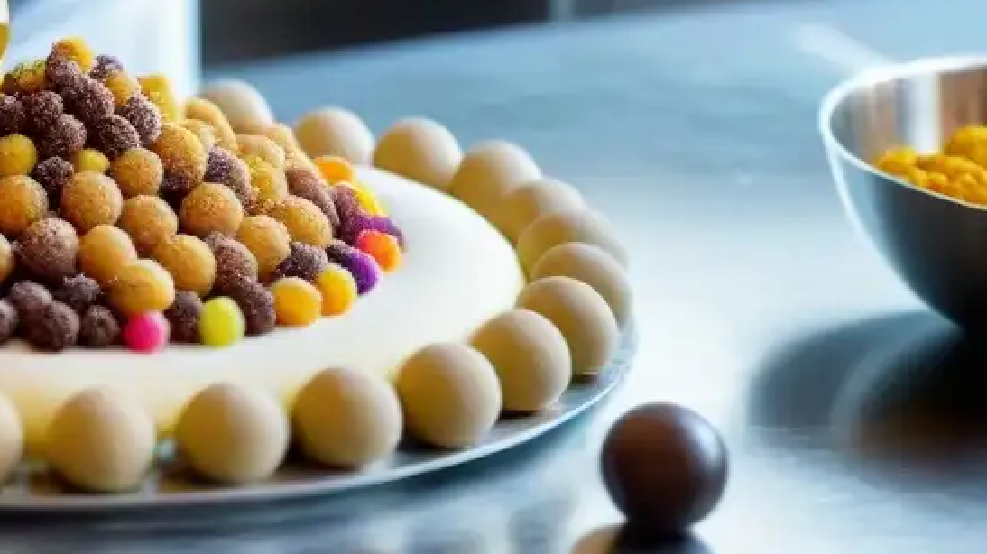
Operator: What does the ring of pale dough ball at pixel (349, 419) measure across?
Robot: 27mm.
